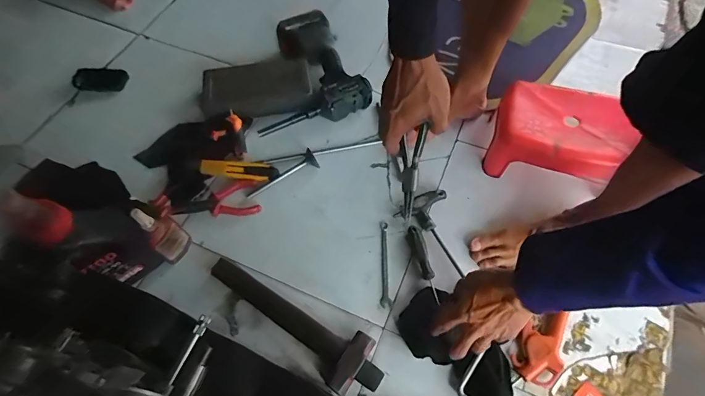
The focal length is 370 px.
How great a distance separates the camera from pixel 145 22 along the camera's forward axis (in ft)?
2.971

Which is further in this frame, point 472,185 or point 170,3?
point 170,3

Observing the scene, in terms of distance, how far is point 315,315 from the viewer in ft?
1.980

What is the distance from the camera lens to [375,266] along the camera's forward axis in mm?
632

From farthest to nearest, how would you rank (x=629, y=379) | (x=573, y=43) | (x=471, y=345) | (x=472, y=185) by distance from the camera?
1. (x=573, y=43)
2. (x=472, y=185)
3. (x=629, y=379)
4. (x=471, y=345)

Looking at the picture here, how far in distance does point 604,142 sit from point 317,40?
22.99 inches

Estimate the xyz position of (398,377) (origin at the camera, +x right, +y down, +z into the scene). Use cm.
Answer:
(6.7, 26.3, 53.9)

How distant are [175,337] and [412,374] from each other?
0.336m

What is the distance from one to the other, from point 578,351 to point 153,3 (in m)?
1.174

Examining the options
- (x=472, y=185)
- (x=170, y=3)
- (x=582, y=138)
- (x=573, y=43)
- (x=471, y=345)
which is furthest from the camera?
(x=170, y=3)

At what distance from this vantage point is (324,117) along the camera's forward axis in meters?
0.752

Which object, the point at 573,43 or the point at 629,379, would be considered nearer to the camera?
the point at 629,379

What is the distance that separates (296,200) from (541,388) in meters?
0.493

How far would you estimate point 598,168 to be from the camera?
1.941ft

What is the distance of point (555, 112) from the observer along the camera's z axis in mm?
652

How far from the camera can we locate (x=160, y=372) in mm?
360

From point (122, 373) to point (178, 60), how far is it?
917 millimetres

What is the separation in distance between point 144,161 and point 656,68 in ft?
2.509

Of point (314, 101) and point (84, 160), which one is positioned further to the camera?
point (84, 160)

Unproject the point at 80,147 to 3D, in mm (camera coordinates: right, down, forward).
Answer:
(-646, -121, 875)

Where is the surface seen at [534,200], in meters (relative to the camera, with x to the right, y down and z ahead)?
(0.356, 0.005, 0.720)

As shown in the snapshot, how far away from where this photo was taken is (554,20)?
3.127ft

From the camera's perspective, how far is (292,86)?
760 mm
